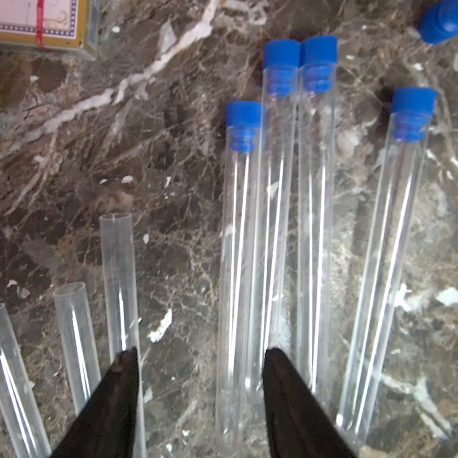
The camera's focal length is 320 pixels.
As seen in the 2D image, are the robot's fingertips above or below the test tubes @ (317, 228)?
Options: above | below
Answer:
below
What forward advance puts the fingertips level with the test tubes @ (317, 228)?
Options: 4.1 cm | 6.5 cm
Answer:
6.5 cm
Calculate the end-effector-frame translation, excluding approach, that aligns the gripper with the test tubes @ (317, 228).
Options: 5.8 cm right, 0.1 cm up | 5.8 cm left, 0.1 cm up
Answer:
5.8 cm right, 0.1 cm up
